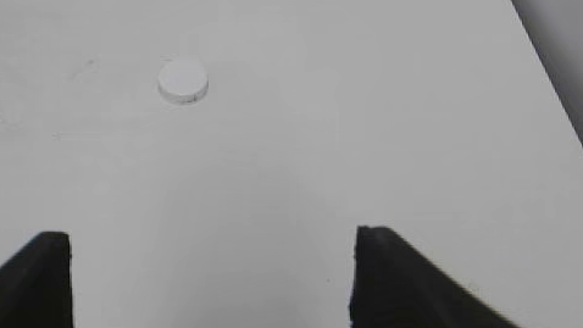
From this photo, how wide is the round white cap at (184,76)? The round white cap at (184,76): about 1.5 inches.
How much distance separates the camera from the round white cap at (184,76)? Approximately 18.6 inches.
